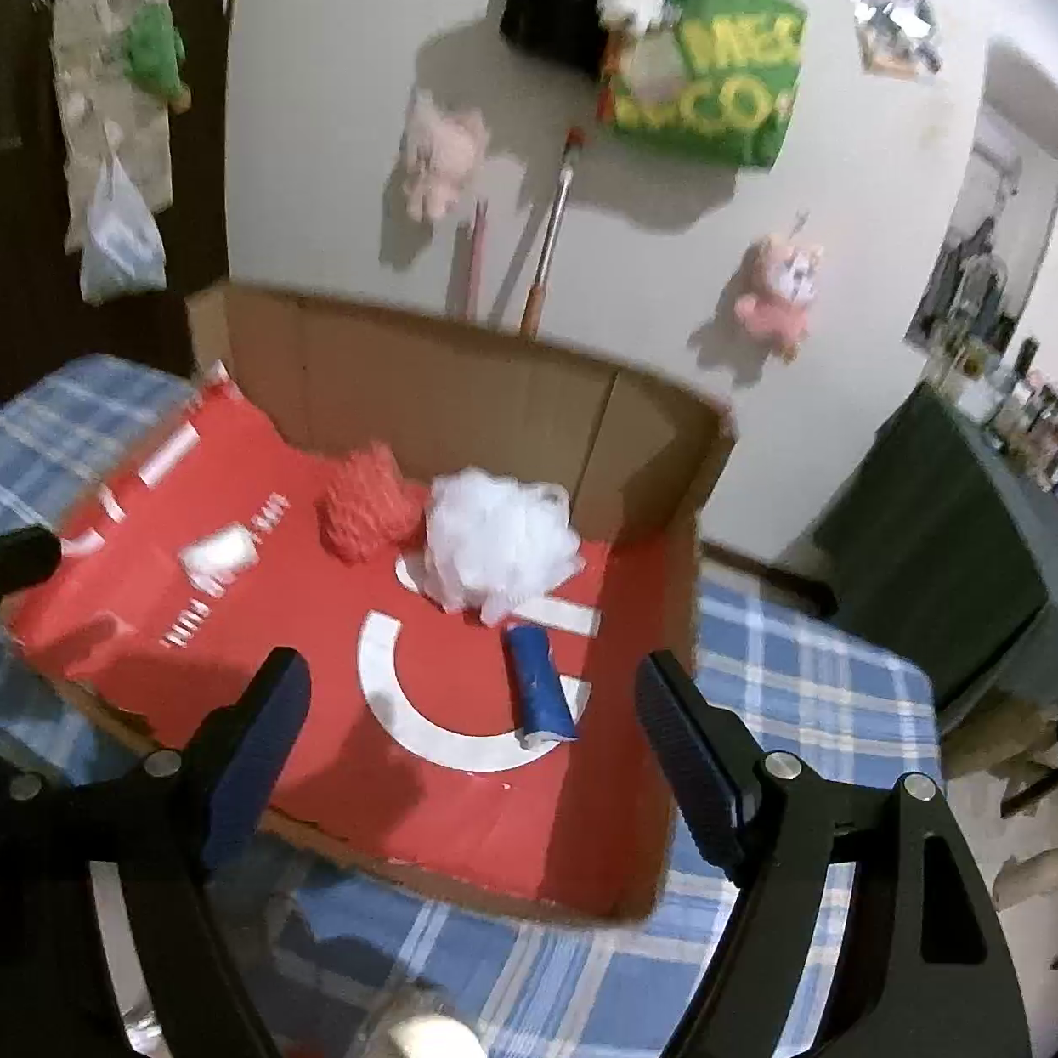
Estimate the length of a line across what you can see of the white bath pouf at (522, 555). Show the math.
Actual span: about 9.7 cm
Opposite edges: (425, 521), (576, 574)
Span in the image = sqrt((576 - 425)^2 + (574 - 521)^2) = 160 px
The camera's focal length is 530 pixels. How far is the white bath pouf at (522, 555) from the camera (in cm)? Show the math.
Distance = focal length * actual span / span in the image = 530 * 9.7 / 160 = 32.1 cm
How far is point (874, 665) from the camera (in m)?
0.320
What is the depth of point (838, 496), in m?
1.125
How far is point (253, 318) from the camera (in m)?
0.342
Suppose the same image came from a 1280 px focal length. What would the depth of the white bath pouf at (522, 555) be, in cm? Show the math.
Distance = focal length * actual span / span in the image = 1280 * 9.7 / 160 = 77.6 cm
